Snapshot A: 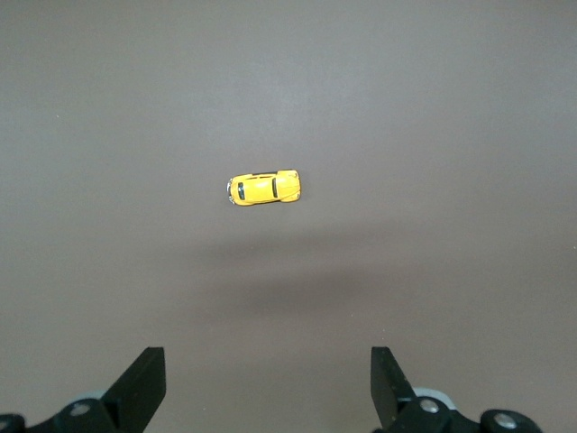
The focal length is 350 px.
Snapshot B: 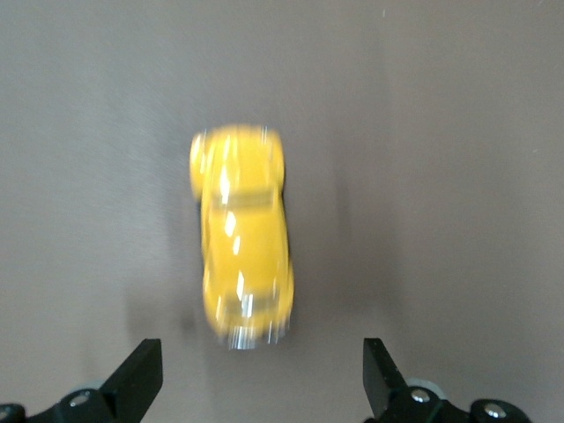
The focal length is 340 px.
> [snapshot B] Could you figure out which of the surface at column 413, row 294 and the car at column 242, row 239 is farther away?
surface at column 413, row 294
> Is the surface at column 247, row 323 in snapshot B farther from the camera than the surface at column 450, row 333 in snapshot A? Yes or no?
No.
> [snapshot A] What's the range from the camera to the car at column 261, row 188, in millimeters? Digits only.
517
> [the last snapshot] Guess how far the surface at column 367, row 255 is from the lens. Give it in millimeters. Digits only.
203
